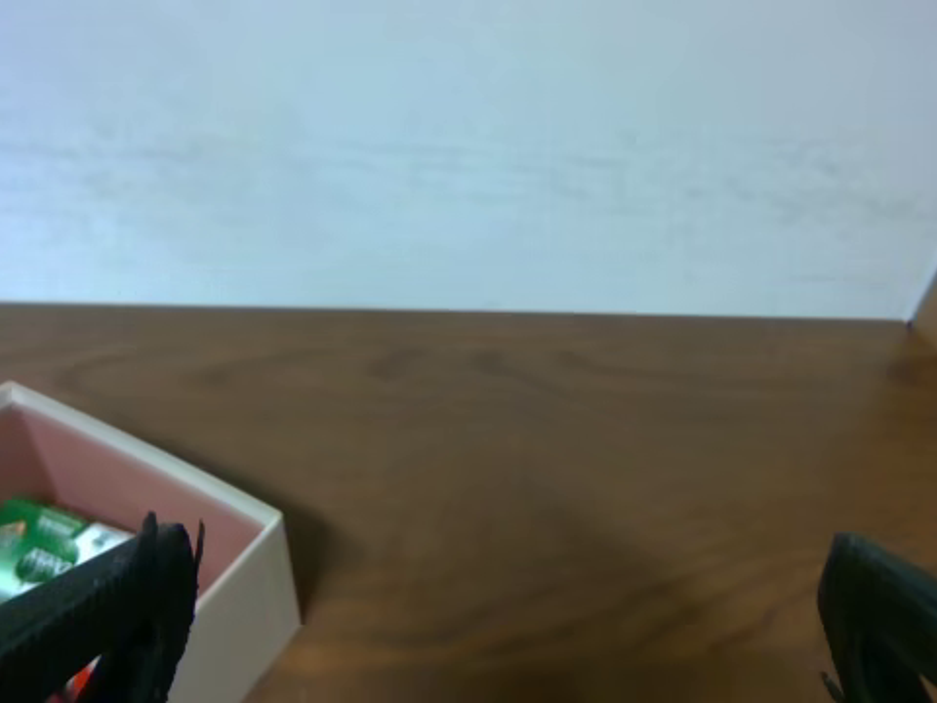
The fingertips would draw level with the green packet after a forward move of 19.1 cm.
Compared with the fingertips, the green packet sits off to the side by 25.6 cm left.
